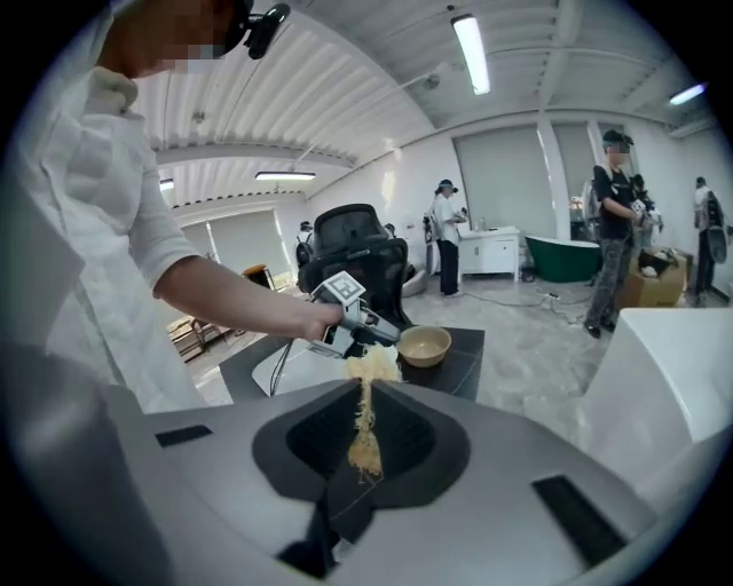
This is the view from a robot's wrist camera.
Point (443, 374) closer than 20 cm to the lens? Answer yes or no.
No.
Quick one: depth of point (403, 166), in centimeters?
292.6 cm.
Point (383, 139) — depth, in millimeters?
2614 mm.
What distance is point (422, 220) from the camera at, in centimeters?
307.3 cm.
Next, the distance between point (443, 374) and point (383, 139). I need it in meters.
3.884 m.
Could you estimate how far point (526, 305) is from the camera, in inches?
62.8 in.
